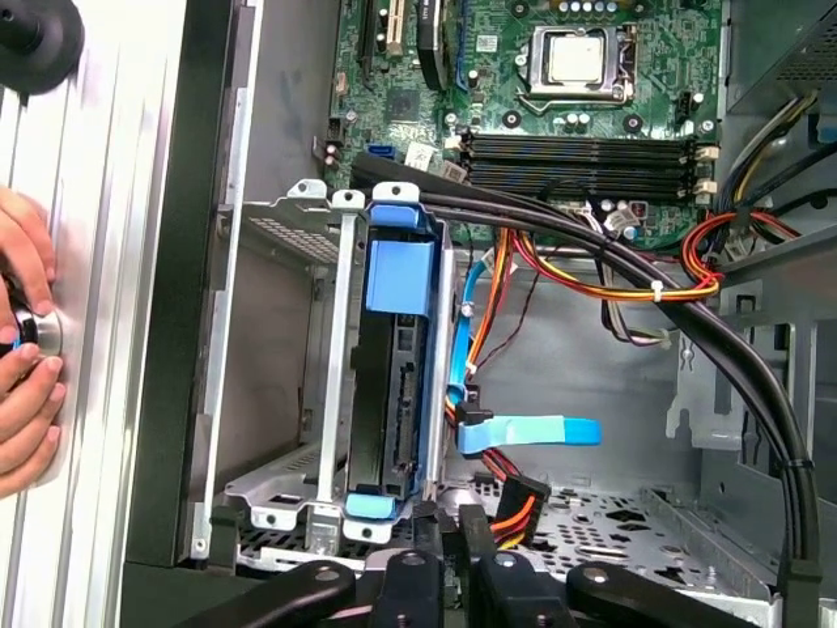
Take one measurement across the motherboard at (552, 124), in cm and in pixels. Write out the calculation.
Real span: about 24.6 cm
Endpoints: (328, 124), (718, 124)
Span in the image = 718 - 328 = 390 px
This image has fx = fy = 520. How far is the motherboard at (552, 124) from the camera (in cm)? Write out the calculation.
Depth = focal length * real span / span in the image = 520 * 24.6 / 390 = 32.8 cm
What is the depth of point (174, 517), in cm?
17.8
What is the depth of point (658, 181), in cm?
31.3
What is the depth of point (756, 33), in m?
0.297
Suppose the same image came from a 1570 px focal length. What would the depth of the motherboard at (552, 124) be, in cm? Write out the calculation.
Depth = focal length * real span / span in the image = 1570 * 24.6 / 390 = 99.0 cm
